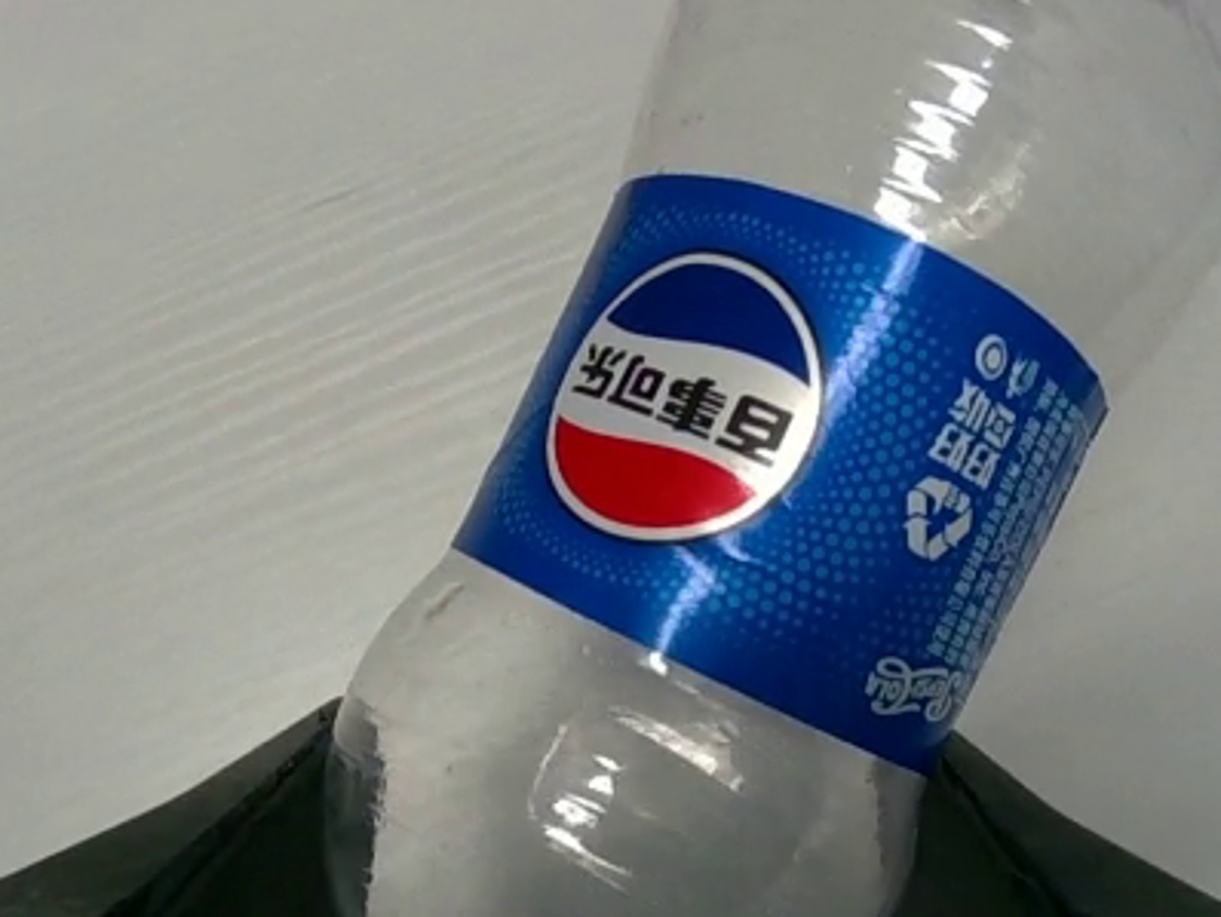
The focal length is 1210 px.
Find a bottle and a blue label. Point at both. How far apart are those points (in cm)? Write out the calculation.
Bottle: at (949, 139), depth ≈ 11.5 cm
Blue label: at (793, 452), depth ≈ 10.9 cm
Offset across the image ≈ 3.5 cm
Depth offset = 11.5 − 10.9 = 0.6 cm
Total distance = √(offset across the image² + depth offset²) = √(3.5² + 0.6²) = 3.6 cm
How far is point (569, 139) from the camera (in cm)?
21.3
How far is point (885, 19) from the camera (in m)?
0.12
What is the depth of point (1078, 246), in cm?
12.0
